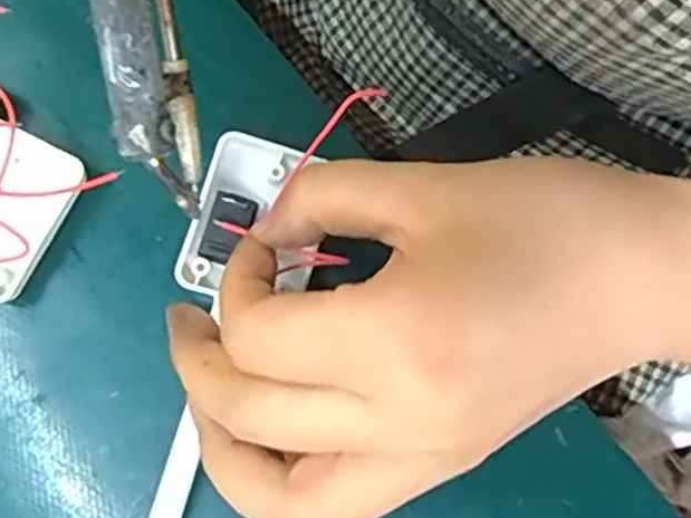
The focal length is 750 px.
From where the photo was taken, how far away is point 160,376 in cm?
22.6

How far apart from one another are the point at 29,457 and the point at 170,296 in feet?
0.19

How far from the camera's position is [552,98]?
28.0 cm

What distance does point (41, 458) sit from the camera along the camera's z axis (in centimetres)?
22.2

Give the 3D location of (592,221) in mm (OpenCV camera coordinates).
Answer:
(57, -9, 173)

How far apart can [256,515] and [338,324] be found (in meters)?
0.06

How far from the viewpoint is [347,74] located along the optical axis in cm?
35.6

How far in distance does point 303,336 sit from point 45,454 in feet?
0.33

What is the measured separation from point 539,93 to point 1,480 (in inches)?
8.67

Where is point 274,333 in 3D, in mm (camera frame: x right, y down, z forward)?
(-16, 15, 170)

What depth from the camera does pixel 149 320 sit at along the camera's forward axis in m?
0.23

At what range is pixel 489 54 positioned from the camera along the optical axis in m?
0.29

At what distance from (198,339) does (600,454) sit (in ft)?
0.38

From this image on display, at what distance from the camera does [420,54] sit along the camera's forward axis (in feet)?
1.01

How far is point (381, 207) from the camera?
0.19 metres

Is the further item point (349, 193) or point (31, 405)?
point (31, 405)

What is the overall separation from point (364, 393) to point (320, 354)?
0.01 metres

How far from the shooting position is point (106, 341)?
0.753 feet

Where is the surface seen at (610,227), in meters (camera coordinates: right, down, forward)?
(0.061, -0.008, 0.173)
